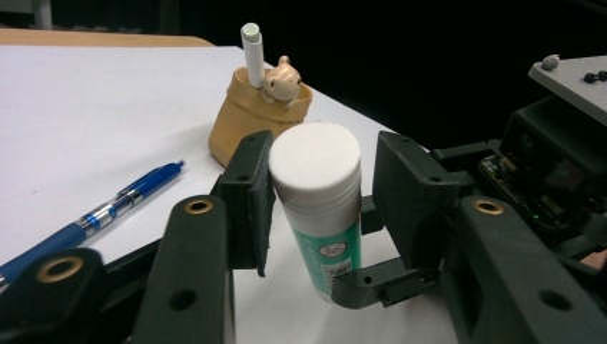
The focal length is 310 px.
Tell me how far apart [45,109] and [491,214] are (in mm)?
324

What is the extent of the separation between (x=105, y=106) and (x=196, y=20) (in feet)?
3.701

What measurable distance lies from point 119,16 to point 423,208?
268.2 centimetres

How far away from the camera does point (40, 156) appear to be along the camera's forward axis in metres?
0.214

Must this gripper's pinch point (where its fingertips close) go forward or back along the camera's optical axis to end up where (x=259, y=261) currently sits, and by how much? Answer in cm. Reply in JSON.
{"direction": "back", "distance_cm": 2.2}

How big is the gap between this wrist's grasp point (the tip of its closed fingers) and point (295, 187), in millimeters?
23

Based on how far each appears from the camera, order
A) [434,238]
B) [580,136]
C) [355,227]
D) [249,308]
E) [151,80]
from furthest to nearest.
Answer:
[151,80] → [249,308] → [580,136] → [355,227] → [434,238]

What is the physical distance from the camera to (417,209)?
7.9 centimetres

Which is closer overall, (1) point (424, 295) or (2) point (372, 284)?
(2) point (372, 284)

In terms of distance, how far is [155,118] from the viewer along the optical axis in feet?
0.998

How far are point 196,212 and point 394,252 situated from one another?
0.227 metres

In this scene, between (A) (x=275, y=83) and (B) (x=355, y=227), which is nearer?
(B) (x=355, y=227)

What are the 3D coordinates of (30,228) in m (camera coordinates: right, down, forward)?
(-0.151, 0.031, 0.171)

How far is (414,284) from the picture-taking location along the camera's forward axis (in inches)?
5.41

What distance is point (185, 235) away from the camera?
6.4cm

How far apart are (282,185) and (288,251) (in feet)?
0.478

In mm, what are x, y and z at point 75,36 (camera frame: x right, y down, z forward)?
(-320, -191, 432)

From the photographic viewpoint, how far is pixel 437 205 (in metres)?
0.077

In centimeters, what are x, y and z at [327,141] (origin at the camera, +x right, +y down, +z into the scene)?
(0.7, -1.0, 9.8)

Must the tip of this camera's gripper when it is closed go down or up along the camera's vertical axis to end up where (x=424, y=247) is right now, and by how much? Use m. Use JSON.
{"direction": "down", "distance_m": 0.024}

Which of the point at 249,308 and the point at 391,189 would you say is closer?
the point at 391,189

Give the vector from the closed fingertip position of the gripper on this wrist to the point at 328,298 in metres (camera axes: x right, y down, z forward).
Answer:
(0.007, 0.065, 0.040)

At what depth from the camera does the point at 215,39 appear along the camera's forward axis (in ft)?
3.950

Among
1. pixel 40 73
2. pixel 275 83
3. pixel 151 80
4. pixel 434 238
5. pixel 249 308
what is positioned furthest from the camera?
pixel 151 80

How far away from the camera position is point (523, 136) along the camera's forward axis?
0.149 metres

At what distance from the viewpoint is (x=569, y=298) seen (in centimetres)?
4.9

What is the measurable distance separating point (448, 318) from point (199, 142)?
10.09 inches
